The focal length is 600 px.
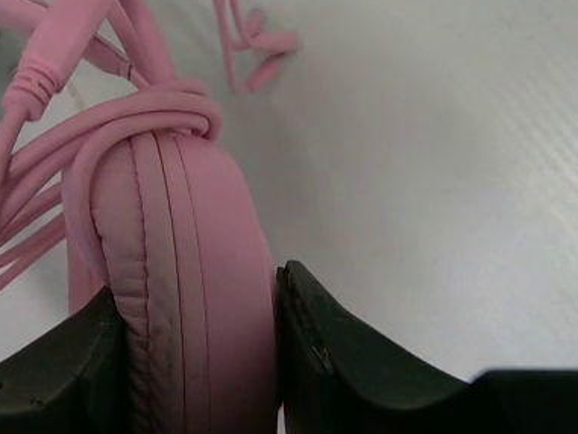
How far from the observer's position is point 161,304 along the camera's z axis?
0.102 meters

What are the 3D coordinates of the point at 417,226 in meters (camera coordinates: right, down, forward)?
(0.057, 0.004, 0.275)

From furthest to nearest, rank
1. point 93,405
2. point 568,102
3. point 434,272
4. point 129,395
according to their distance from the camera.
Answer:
1. point 434,272
2. point 568,102
3. point 129,395
4. point 93,405

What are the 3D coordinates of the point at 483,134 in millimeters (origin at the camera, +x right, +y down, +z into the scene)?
(82, -36, 263)

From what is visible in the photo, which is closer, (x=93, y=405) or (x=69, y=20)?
(x=93, y=405)

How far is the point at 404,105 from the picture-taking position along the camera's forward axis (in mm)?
272

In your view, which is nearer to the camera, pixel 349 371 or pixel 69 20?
pixel 349 371

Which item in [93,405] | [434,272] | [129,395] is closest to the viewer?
[93,405]

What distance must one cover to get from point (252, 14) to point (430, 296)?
15.7 centimetres

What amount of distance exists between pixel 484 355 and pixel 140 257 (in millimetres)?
206

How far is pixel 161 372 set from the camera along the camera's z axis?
10.1 cm

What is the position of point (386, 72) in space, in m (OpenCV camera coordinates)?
(0.043, -0.066, 0.273)

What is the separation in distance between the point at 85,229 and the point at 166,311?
0.072 ft

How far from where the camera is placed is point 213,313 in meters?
0.106

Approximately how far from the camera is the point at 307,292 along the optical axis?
11.8cm

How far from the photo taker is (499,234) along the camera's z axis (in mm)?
264

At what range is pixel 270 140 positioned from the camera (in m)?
0.293

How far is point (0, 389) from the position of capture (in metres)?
0.069

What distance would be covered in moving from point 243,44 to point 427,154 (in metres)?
0.101

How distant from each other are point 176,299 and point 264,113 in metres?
0.199

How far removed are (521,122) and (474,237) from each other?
0.171ft

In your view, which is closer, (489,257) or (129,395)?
(129,395)

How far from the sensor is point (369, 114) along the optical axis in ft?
0.909
